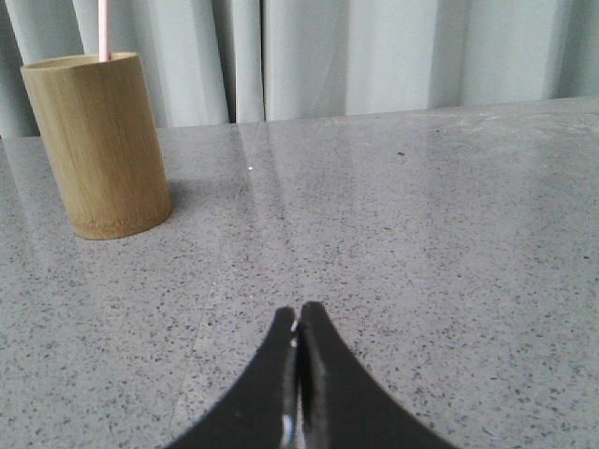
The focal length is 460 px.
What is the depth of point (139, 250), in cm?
33.8
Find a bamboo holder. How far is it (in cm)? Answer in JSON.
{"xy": [92, 109], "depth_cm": 31.4}
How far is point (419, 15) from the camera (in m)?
0.614
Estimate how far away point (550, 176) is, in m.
0.408
